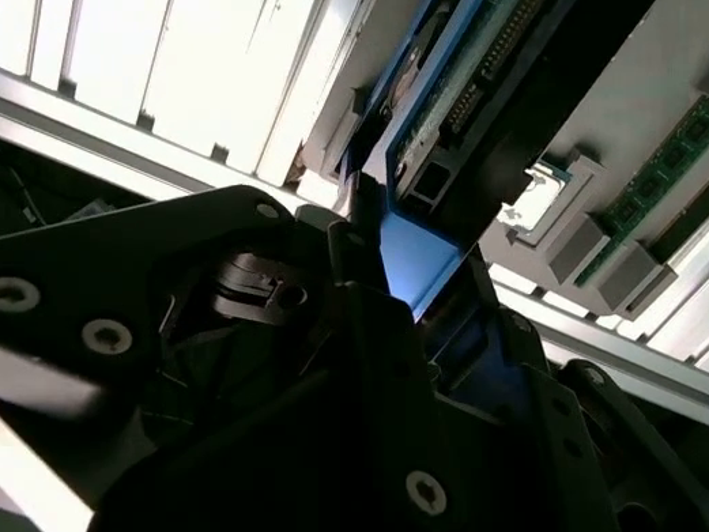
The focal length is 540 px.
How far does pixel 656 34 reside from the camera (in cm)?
23.9

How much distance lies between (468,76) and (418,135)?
0.022 meters

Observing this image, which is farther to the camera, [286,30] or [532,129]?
[286,30]

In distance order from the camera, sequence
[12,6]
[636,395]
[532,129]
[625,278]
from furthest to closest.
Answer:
[636,395] → [625,278] → [12,6] → [532,129]

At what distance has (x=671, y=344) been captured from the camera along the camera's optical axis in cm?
33.8

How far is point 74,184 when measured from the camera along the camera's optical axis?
3.888 feet

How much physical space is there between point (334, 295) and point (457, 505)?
44 millimetres

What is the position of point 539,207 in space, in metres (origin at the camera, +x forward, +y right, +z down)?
(0.271, 0.094, -0.030)

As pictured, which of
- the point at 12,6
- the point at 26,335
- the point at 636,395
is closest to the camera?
the point at 26,335

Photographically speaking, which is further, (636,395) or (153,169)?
(636,395)

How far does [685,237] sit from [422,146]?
220 mm

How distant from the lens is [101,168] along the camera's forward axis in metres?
0.287

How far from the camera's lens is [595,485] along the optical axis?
81 millimetres

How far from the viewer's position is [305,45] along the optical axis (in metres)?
0.255

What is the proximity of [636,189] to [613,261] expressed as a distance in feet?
0.147

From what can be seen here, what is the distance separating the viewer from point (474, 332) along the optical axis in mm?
126

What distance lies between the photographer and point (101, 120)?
0.901ft

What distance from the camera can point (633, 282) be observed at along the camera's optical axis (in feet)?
0.942

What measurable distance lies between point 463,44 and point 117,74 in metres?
0.199

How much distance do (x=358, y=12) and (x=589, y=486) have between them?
0.745ft

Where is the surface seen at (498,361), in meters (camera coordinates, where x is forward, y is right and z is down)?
(0.112, 0.030, 0.020)

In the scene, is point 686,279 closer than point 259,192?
No

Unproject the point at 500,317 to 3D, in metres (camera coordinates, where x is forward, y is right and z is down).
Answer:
(0.122, 0.033, 0.012)
